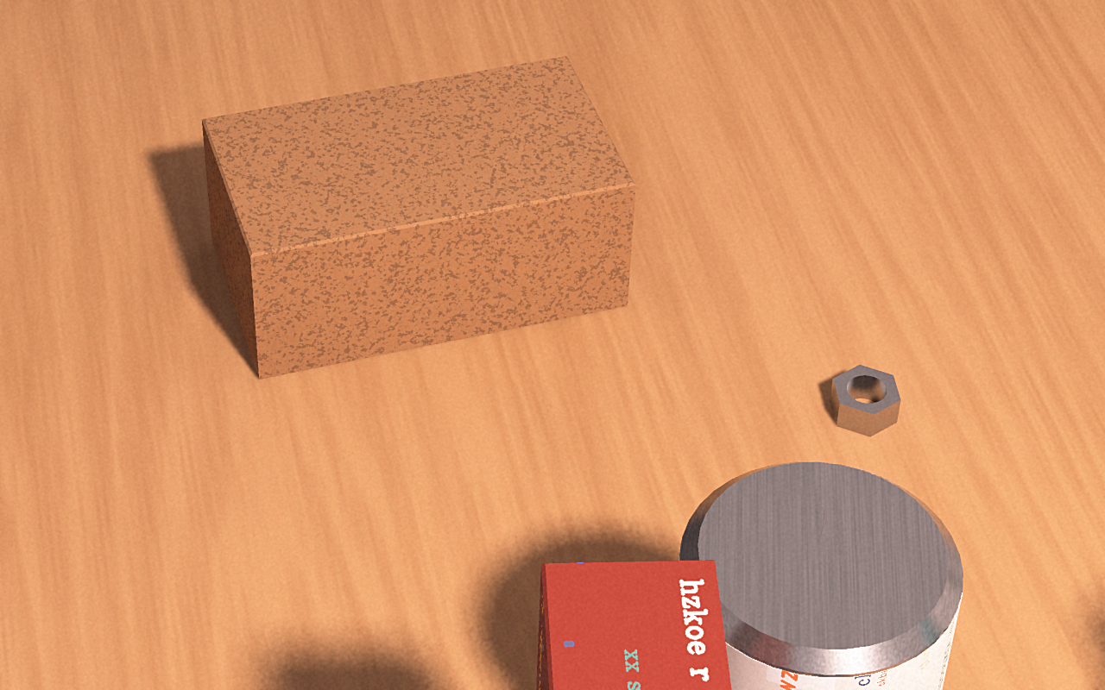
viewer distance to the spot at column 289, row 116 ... 81 centimetres
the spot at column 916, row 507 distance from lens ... 60 centimetres
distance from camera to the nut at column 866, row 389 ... 80 centimetres
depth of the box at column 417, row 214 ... 78 centimetres
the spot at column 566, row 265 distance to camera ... 80 centimetres
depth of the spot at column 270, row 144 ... 80 centimetres
